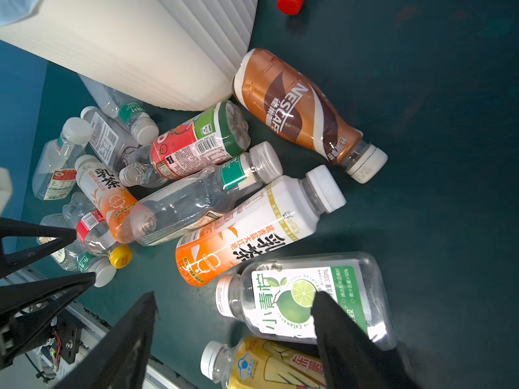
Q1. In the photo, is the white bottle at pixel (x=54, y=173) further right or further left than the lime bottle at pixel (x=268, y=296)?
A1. Left.

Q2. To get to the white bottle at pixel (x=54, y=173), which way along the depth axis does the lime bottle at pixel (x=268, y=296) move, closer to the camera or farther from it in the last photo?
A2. Farther.

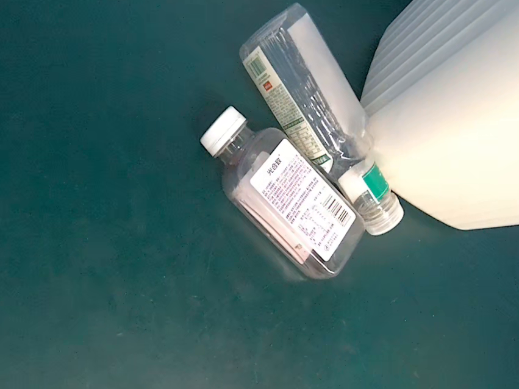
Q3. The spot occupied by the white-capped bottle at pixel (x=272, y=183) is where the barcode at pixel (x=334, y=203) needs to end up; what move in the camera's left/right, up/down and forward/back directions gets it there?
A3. Left: 53 mm, up: 15 mm, back: 20 mm.

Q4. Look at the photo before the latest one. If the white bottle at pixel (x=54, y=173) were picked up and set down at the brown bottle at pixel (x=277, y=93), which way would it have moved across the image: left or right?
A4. Right.

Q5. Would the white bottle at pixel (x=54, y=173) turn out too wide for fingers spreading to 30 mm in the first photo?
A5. Yes.

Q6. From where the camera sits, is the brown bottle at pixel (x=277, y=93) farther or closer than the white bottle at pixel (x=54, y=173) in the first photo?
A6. Closer.

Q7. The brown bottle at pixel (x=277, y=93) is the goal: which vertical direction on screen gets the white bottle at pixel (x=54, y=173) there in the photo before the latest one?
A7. Up.

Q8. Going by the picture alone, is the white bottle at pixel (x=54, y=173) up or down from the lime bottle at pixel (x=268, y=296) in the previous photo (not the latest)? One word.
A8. Up.

